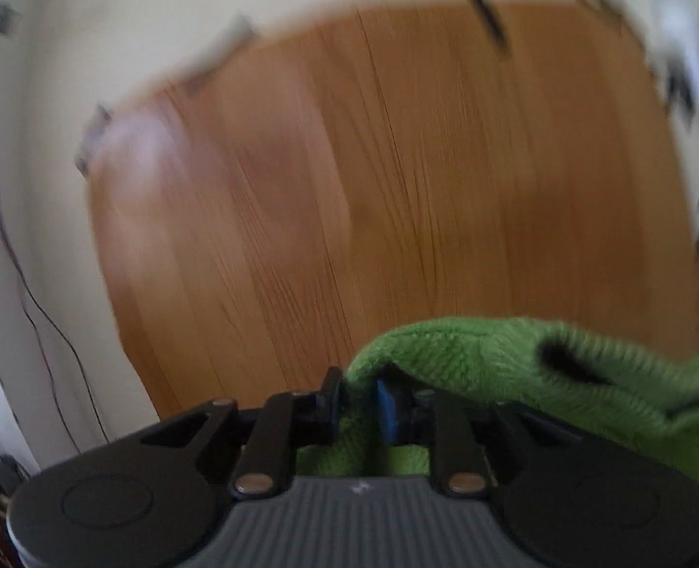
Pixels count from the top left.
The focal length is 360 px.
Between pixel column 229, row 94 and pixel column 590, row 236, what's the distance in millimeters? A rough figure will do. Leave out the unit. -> 498
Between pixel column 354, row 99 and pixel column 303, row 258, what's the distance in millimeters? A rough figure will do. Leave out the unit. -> 208
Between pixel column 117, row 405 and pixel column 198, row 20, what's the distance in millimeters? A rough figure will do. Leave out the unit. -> 691
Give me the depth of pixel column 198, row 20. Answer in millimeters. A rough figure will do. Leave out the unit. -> 421
